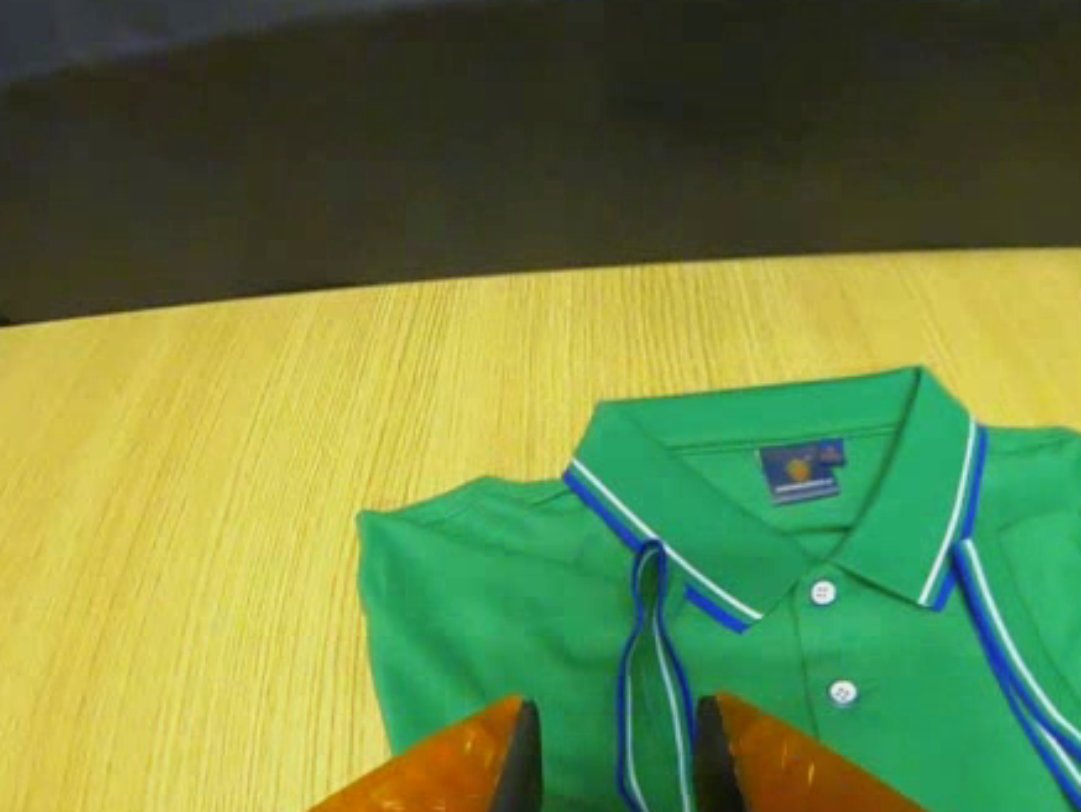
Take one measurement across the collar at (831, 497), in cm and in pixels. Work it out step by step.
Actual span ≈ 14.2 cm
Edges: (607, 523), (978, 481)
Span in the image = √((978 − 607)² + (523 − 481)²) = 373 px
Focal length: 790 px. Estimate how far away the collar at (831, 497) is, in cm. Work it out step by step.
Depth = focal length × actual span / span in the image = 790 × 14.2 / 373 = 30.1 cm
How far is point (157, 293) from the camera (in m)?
0.400
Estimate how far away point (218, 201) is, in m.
0.355
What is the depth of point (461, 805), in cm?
10.1
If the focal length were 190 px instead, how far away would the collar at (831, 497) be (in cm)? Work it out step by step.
Depth = focal length × actual span / span in the image = 190 × 14.2 / 373 = 7.2 cm
